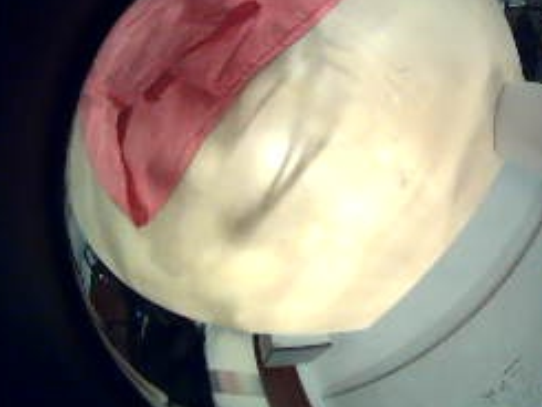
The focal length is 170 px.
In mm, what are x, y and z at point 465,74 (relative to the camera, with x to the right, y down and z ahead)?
(201, -163, 62)

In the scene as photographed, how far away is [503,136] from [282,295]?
437mm

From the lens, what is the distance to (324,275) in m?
0.211

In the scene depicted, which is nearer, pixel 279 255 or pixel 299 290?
pixel 279 255

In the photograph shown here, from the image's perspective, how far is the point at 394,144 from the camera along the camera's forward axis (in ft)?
0.404

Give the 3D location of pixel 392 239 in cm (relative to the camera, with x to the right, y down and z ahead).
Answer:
(16.0, 5.6, 18.5)

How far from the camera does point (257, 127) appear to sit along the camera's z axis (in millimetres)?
128

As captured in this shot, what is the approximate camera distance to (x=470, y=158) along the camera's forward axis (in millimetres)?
113

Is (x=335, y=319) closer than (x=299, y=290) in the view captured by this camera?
No

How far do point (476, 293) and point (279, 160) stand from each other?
0.867 m

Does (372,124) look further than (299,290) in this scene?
No

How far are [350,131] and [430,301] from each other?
88.2cm

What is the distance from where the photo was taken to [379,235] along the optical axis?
0.589 ft

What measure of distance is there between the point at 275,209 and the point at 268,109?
8.5cm

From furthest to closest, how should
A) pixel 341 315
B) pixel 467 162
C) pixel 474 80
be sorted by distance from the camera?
pixel 341 315, pixel 467 162, pixel 474 80

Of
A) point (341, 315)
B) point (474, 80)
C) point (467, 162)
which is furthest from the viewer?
point (341, 315)

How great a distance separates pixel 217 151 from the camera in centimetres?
13.9

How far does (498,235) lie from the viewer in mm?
212

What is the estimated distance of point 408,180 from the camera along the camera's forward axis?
0.140m

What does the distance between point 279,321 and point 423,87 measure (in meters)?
0.393

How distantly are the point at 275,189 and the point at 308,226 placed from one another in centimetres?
5.3

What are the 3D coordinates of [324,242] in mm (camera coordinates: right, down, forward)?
(56, 45, 182)

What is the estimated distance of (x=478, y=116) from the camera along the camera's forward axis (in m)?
0.080
